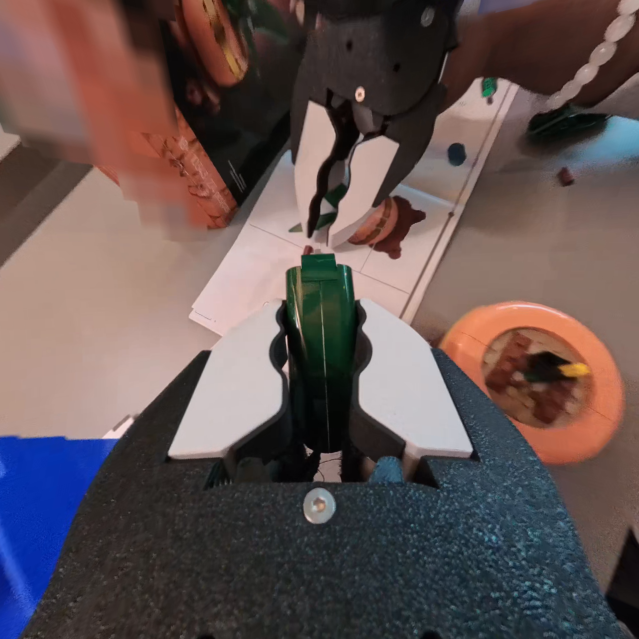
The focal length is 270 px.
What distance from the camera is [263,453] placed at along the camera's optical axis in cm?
7.1

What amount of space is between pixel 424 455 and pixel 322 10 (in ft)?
0.45

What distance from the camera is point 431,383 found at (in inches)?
3.13

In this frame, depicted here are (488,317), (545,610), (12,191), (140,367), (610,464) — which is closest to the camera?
(545,610)

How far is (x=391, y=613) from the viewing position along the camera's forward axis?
0.04 m

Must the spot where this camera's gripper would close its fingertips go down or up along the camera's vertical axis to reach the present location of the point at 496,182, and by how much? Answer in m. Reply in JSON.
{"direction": "up", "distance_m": 0.114}

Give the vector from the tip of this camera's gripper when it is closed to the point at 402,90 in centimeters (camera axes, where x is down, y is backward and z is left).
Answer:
(-11.8, -0.4, -4.6)

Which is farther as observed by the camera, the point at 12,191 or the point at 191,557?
the point at 12,191

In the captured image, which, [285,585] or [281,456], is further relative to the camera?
[281,456]

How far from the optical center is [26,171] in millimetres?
320

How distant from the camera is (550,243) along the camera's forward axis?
219 mm

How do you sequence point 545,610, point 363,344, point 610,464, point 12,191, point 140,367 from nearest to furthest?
point 545,610, point 363,344, point 610,464, point 140,367, point 12,191

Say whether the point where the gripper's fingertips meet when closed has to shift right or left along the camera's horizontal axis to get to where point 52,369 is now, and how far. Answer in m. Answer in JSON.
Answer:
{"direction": "left", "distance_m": 0.242}

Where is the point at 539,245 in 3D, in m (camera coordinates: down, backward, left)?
(-0.060, -0.220, -0.180)

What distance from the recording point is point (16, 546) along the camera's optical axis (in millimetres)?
107

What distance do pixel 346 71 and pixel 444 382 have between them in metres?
0.18

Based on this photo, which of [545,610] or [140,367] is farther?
[140,367]

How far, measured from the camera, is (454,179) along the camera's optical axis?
0.805 feet

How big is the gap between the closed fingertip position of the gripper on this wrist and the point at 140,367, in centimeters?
18.7

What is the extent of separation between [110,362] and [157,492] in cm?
23.6

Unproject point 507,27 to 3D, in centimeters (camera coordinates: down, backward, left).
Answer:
(-17.2, -15.8, -11.1)

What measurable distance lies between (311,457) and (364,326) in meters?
0.06

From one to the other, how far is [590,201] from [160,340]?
0.39m

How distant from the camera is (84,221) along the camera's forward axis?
0.944 feet

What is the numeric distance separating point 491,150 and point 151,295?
345mm

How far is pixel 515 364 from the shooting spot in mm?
131

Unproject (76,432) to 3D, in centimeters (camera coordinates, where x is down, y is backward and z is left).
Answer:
(9.4, -22.3, 20.3)
